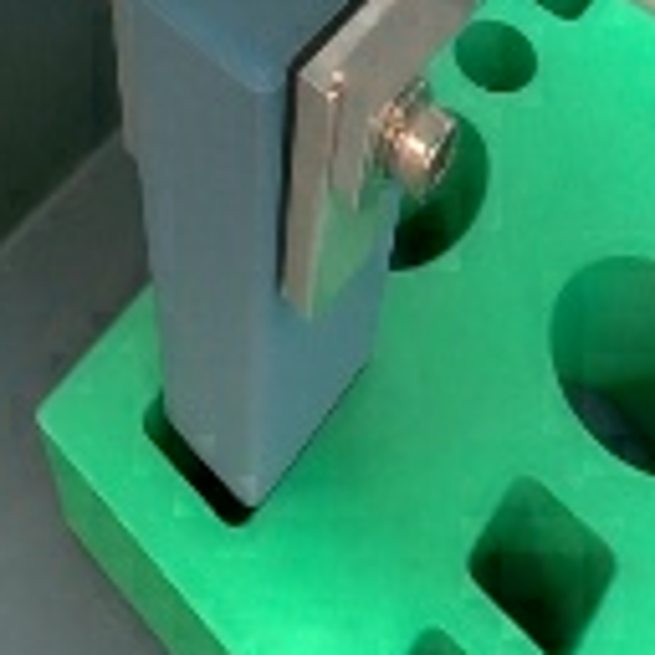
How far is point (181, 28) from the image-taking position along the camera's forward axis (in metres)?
0.115

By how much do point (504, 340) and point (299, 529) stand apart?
6.9cm

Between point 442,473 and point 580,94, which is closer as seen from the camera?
point 442,473

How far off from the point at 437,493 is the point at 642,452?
10.2cm

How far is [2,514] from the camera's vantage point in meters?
0.232

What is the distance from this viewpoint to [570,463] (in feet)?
0.678

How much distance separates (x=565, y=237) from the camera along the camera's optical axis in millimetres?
238

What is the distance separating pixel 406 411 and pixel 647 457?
0.103 meters

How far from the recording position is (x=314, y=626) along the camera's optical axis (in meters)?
0.181

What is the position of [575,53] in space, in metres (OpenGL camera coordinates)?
(0.078, 0.066, -0.272)

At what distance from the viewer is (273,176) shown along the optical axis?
12.5 cm

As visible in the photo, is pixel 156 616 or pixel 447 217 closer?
pixel 156 616

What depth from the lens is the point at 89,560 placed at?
229mm

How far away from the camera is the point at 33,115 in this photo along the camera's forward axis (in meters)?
0.270

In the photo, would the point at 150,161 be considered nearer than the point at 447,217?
Yes

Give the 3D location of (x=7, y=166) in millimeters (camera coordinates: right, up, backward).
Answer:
(-112, 43, -268)

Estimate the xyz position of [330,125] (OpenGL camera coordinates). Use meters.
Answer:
(0.000, 0.021, -0.114)

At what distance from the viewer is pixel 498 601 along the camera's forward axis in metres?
0.237

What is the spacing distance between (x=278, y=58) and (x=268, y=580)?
101 millimetres

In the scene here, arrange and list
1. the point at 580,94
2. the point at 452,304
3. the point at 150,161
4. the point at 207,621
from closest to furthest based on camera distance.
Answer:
1. the point at 150,161
2. the point at 207,621
3. the point at 452,304
4. the point at 580,94

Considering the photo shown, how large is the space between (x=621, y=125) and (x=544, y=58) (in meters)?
0.029

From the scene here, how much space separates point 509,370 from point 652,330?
0.197ft

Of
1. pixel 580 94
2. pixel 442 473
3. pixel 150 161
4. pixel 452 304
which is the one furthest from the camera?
pixel 580 94
